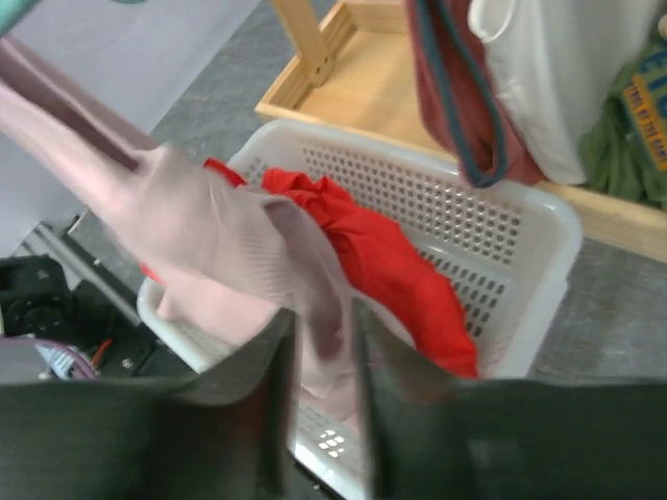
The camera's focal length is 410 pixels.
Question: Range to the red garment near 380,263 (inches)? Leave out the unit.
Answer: 15.1

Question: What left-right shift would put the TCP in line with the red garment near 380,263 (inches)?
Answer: right: 1.9

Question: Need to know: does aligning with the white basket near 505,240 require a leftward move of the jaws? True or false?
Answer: False.

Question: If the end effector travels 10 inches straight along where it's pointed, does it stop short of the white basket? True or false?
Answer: False.

